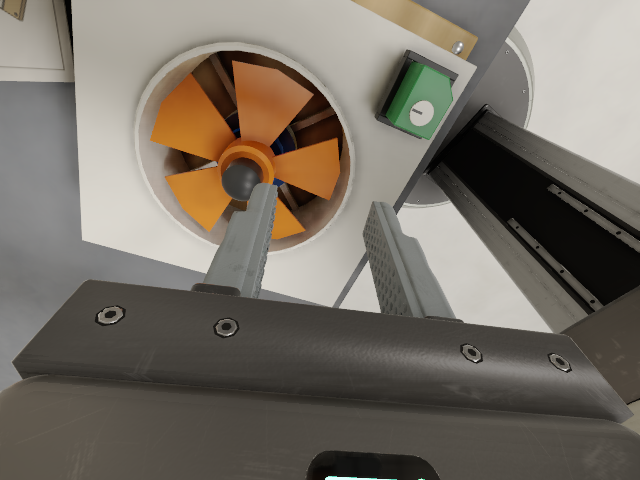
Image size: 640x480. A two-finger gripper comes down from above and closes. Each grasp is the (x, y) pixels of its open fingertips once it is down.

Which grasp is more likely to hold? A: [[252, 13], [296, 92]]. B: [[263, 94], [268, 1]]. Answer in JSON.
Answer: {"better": "B", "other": "slips"}

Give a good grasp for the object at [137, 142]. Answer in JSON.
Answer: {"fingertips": [[122, 98], [165, 121]]}

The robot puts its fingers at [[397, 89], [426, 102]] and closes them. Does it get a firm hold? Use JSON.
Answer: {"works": false, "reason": "too_narrow"}

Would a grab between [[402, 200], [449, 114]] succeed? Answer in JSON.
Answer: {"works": false, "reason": "slips"}

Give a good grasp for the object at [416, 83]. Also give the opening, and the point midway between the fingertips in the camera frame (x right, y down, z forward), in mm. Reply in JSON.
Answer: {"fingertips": [[376, 157], [455, 18]], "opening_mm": 88, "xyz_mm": [59, -92, 196]}

